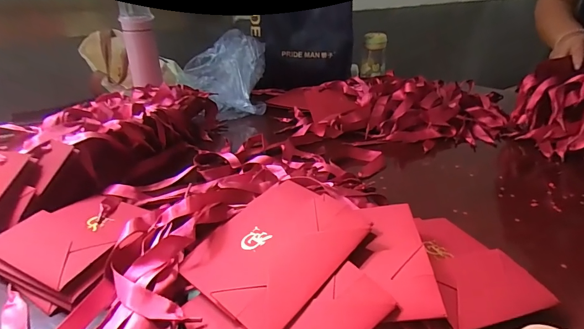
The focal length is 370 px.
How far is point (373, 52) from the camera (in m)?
0.999
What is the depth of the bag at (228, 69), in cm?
89.1
